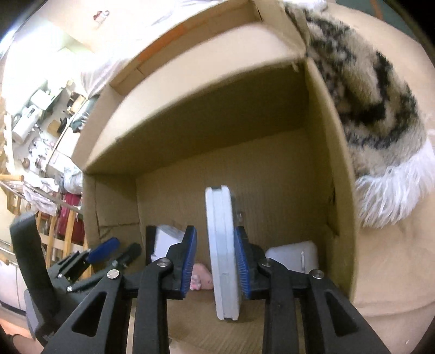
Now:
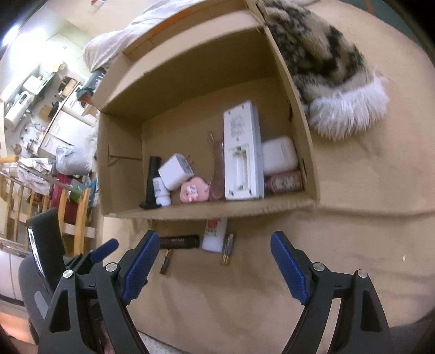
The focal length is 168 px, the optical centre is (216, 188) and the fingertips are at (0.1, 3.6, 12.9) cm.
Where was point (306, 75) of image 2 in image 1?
[345, 126]
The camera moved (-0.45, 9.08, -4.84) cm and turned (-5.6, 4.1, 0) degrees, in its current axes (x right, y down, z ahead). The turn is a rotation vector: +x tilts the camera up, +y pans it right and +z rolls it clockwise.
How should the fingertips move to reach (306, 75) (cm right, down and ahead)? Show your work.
In image 1: (345, 126)
Lens distortion: too large to triangulate
Estimated depth ≈ 18.7 cm
Right of the camera ≈ 13.9 cm
Down from the camera ≈ -17.5 cm
Offset = (right, down, depth) − fingertips = (13.9, -17.5, 18.7) − (0.1, 3.6, 12.9) = (13.8, -21.1, 5.8) cm
Between the fingers? no
